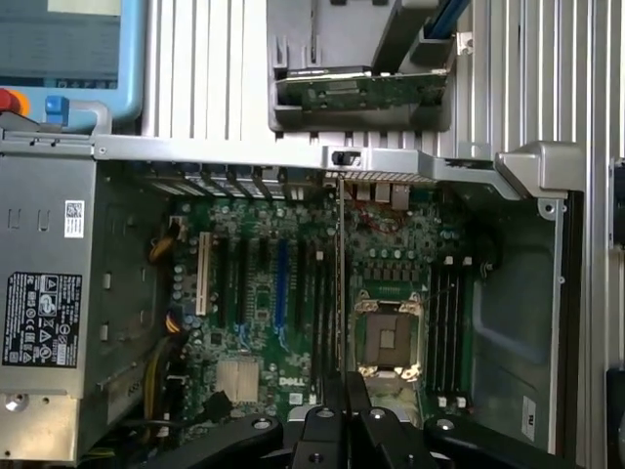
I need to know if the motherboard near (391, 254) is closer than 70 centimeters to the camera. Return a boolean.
True
